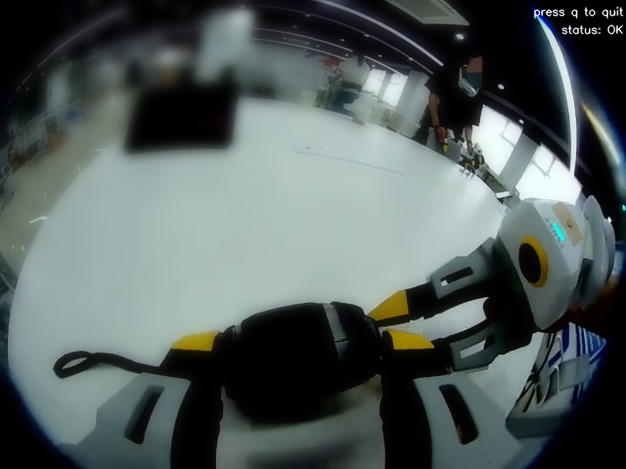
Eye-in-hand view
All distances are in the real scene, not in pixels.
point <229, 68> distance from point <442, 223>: 428.5 cm
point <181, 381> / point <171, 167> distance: 32.6 cm
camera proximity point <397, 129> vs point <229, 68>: point <229, 68>
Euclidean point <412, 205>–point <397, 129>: 548.6 cm
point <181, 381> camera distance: 5.5 cm
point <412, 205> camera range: 37.9 cm
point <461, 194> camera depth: 59.7 cm
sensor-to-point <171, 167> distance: 27.1 cm
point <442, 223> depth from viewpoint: 36.9 cm
